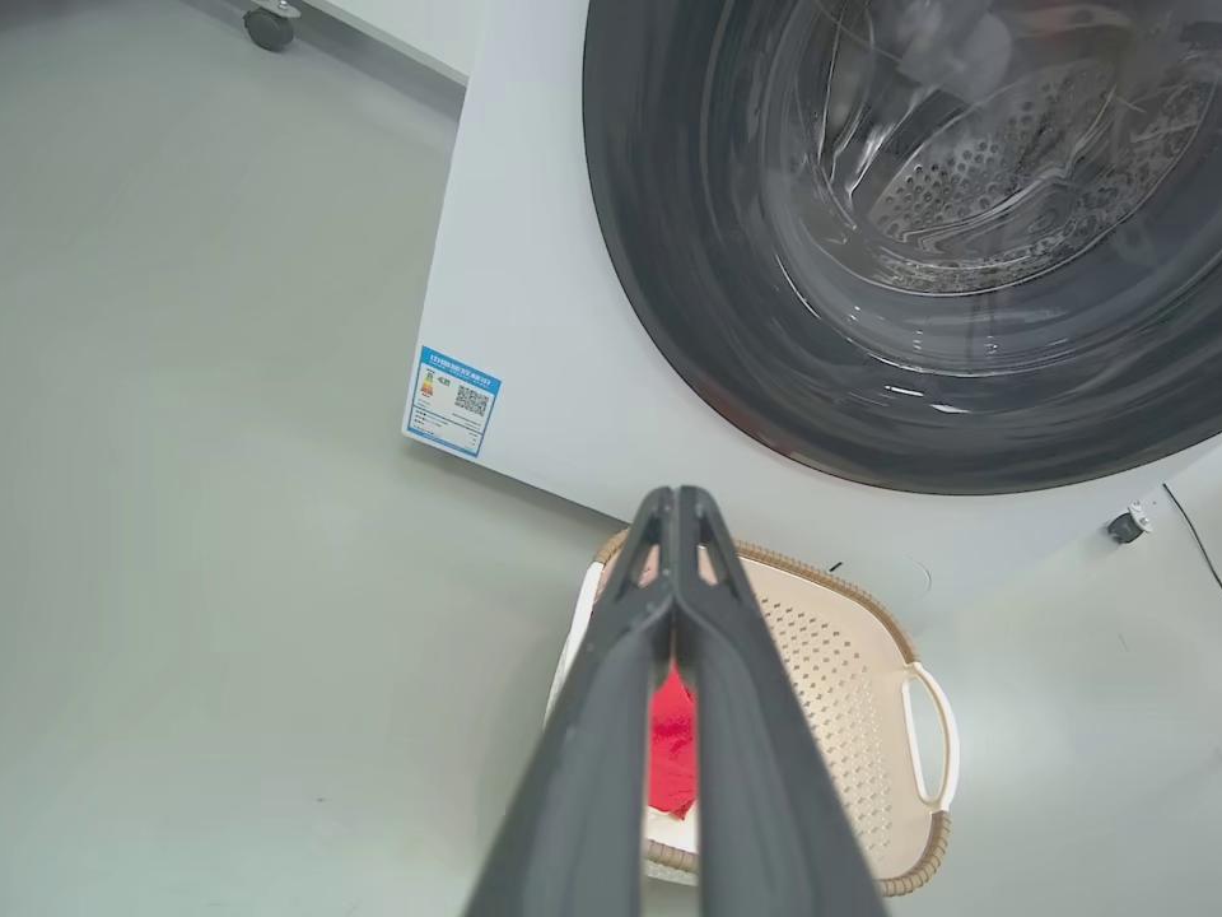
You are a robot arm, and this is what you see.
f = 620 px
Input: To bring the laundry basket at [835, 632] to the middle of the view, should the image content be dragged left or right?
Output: left
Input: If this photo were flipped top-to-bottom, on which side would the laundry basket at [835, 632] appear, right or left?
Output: right
